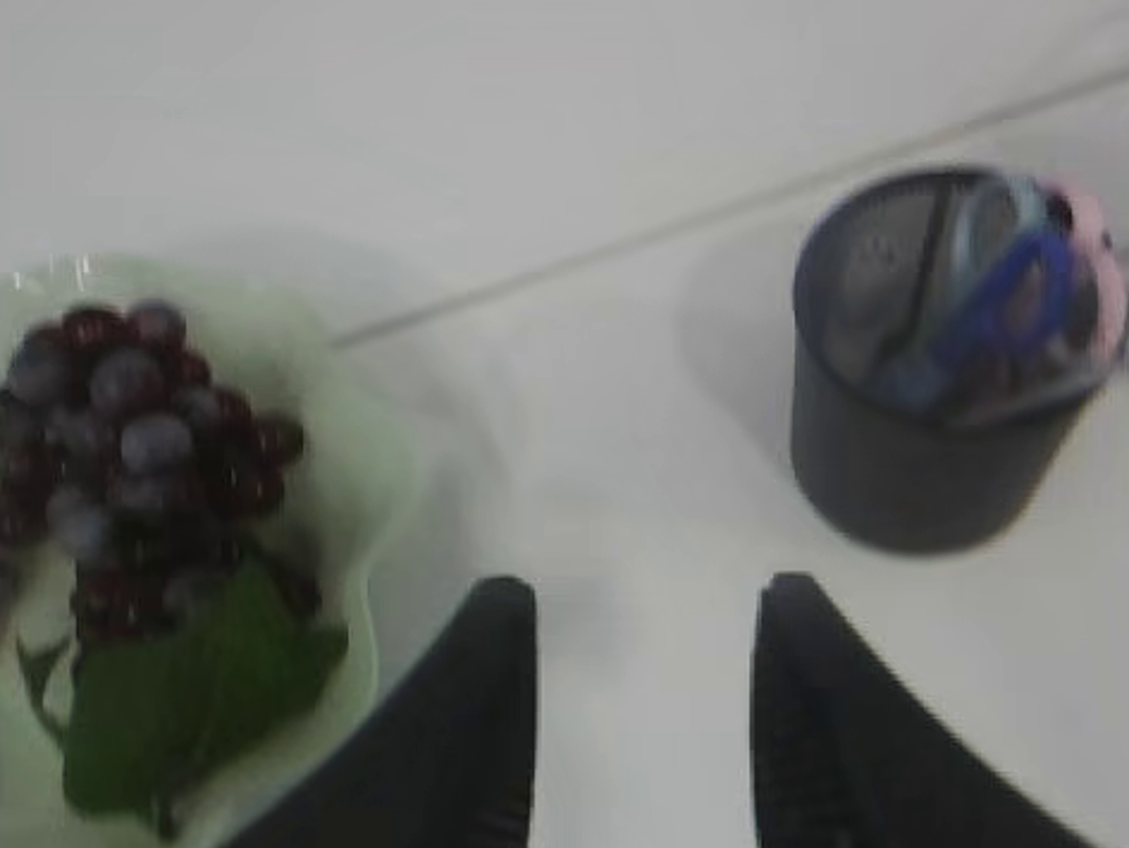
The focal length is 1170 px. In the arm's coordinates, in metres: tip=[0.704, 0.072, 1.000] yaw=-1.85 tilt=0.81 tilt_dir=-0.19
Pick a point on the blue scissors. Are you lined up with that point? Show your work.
Blue scissors: at (1027, 280)
Going straight down, the gripper lands at: (707, 826)
Error right in the picture ≈ 0.082 m
Error up in the picture ≈ 0.117 m
Picture right, in the arm's axes = (cos(yaw), sin(yaw)) = (cos(-1.85), sin(-1.85)) = (-0.276, -0.961)
Picture up, in the arm's axes = (-sin(yaw), cos(yaw)) = (0.961, -0.276)
Move = error right × picture right + error up × picture up = 0.082 × (-0.276, -0.961) + 0.117 × (0.961, -0.276) = (0.090, -0.111) m
Target = tip + move = (0.704, 0.072) + (0.090, -0.111) = (0.794, -0.039) m
Length of the move = √(0.090² + (-0.111)²) = 0.143 m
Lined up (within 0.02 m)? 0.143 ≥ 0.02, so no
